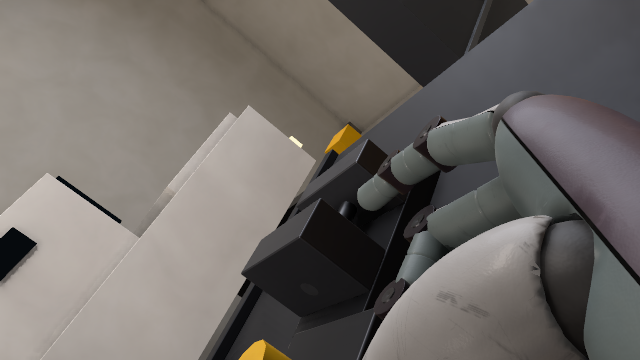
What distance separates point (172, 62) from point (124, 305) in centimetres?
296.9

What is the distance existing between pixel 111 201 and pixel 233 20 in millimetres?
2249

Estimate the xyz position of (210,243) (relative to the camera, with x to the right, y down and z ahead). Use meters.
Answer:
(-0.471, 0.273, 2.077)

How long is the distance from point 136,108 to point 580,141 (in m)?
4.16

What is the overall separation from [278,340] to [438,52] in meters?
1.63

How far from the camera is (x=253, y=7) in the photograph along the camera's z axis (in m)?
4.58

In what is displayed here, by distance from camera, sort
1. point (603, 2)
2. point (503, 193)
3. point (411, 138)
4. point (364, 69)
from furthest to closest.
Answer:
1. point (364, 69)
2. point (411, 138)
3. point (603, 2)
4. point (503, 193)

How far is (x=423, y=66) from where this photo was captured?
206.0 centimetres

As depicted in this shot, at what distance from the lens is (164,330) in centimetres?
183.5

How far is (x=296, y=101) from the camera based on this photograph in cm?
490.2

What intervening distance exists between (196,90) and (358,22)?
2.60 m

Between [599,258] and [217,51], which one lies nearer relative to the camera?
[599,258]

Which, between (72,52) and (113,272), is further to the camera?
(72,52)

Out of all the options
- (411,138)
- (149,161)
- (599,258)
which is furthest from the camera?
(149,161)

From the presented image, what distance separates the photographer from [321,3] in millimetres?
4268

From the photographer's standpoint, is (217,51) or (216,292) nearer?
(216,292)

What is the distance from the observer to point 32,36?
3.69 meters

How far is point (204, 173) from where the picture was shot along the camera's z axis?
219.9 centimetres

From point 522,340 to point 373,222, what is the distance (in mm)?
475

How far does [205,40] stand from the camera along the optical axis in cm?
459.0

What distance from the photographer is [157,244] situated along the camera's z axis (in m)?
1.95

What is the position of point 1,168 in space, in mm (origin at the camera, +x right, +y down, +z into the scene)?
(-2116, -76, 3210)

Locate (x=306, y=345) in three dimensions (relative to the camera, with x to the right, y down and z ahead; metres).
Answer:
(-0.009, 0.111, 0.324)
